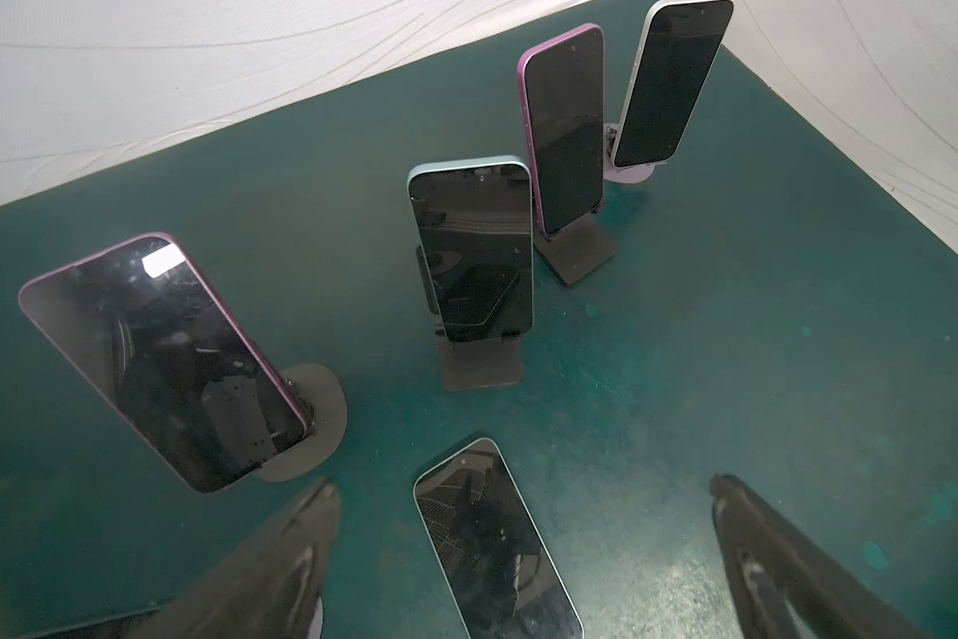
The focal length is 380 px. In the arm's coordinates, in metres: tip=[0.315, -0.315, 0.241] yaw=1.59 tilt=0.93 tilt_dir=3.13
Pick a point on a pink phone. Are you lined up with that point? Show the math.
Pink phone: pixel (129, 309)
Going straight down, the gripper lands at: (506, 493)
Gap right in the picture ≈ -0.206 m
Gap up in the picture ≈ 0.086 m
Picture right, in the arm's axes = (cos(yaw), sin(yaw)) = (cos(1.59), sin(1.59)) = (-0.019, 1.000)
Picture up, in the arm's axes = (-sin(yaw), cos(yaw)) = (-1.000, -0.019)
Move = gap right × picture right + gap up × picture up = -0.206 × (-0.019, 1.000) + 0.086 × (-1.000, -0.019) = (-0.082, -0.208) m
New position = tip + move = (0.315, -0.315) + (-0.082, -0.208) = (0.233, -0.523) m
Distance to move = √((-0.082)² + (-0.208)²) = 0.224 m
Lined up (within 0.02 m)? 0.224 ≥ 0.02, so no
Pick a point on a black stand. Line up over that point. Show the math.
Black stand: pixel (582, 248)
Going straight down, the gripper lands at: (506, 493)
Gap right in the picture ≈ 0.075 m
Gap up in the picture ≈ 0.208 m
Picture right, in the arm's axes = (cos(yaw), sin(yaw)) = (cos(1.59), sin(1.59)) = (-0.019, 1.000)
Picture up, in the arm's axes = (-sin(yaw), cos(yaw)) = (-1.000, -0.019)
Move = gap right × picture right + gap up × picture up = 0.075 × (-0.019, 1.000) + 0.208 × (-1.000, -0.019) = (-0.209, 0.071) m
New position = tip + move = (0.315, -0.315) + (-0.209, 0.071) = (0.106, -0.244) m
Distance to move = √((-0.209)² + 0.071²) = 0.221 m
Lined up before the move (within 0.02 m)? 0.221 ≥ 0.02, so no
